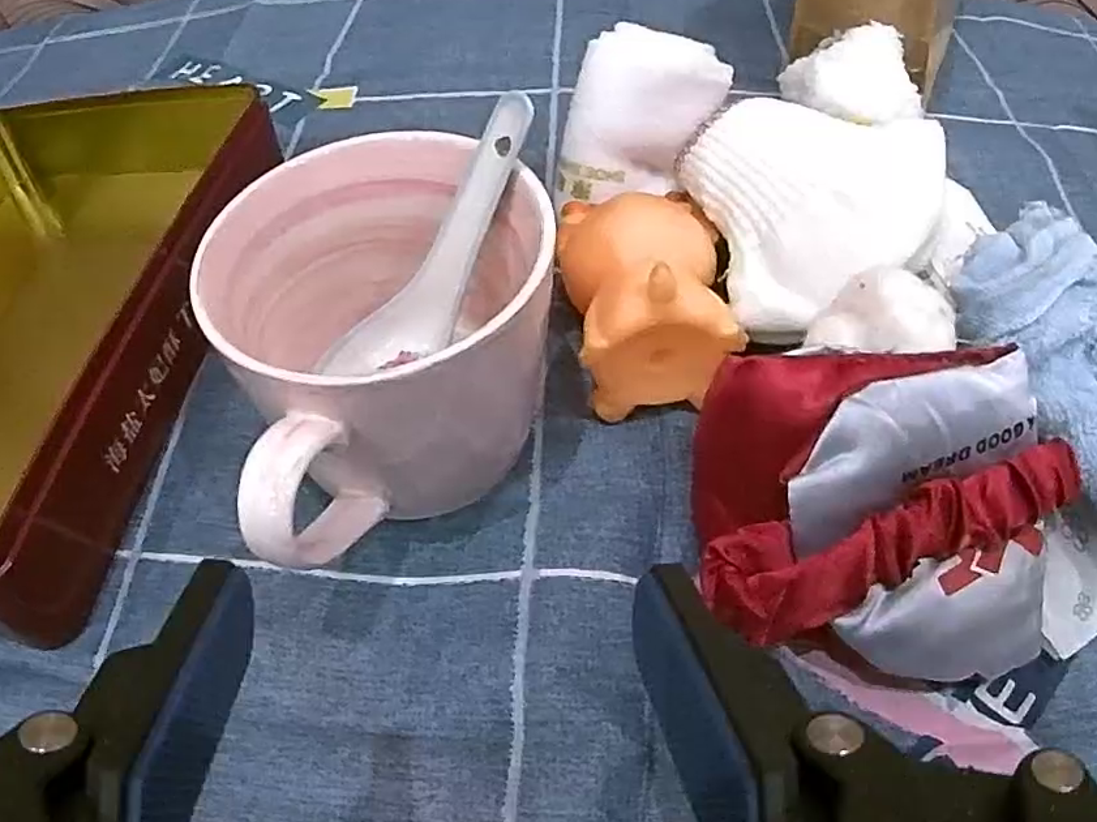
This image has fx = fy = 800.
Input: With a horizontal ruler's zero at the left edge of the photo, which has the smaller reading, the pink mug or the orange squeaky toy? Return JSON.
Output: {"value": "the pink mug"}
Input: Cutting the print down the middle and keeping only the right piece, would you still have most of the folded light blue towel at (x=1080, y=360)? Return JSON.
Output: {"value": "yes"}
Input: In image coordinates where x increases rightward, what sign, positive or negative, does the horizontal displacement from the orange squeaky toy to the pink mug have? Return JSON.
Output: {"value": "negative"}
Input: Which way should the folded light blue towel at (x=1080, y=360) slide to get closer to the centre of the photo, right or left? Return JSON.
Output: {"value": "left"}
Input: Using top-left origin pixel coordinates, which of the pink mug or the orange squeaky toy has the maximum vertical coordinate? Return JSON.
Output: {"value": "the pink mug"}
